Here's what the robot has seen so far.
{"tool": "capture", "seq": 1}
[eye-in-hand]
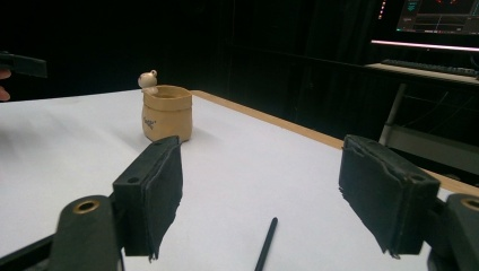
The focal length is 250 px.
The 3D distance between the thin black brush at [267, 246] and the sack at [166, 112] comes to 23.1 centimetres.
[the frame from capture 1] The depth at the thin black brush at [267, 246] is 21.7 centimetres.
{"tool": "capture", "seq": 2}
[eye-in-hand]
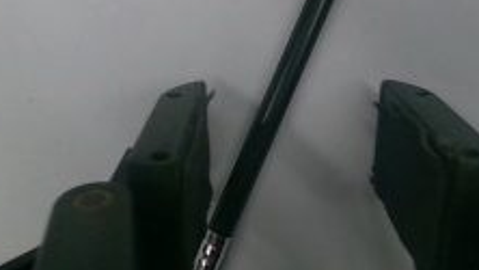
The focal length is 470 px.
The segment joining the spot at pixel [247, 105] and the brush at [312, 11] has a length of 2.6 centimetres.
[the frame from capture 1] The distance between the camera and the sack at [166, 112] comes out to 35.5 centimetres.
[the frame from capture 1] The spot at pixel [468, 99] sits 138.9 centimetres from the camera.
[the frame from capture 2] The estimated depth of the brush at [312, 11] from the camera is 10.5 centimetres.
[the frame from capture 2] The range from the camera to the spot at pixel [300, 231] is 11.4 centimetres.
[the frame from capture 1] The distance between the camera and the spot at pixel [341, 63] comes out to 108.3 centimetres.
